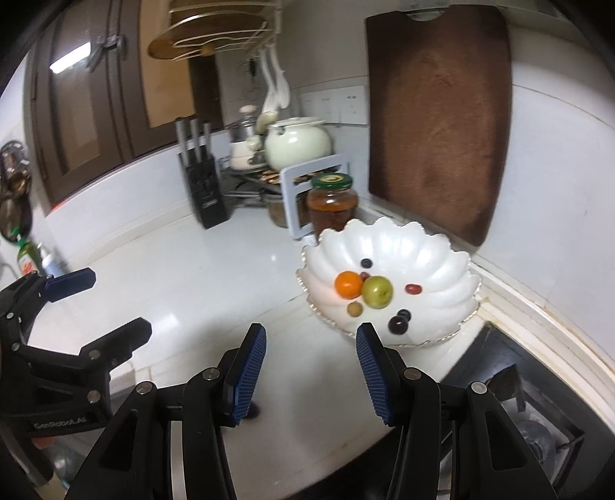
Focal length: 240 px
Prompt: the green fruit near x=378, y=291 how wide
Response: 5 centimeters

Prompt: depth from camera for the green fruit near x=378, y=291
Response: 33 centimeters

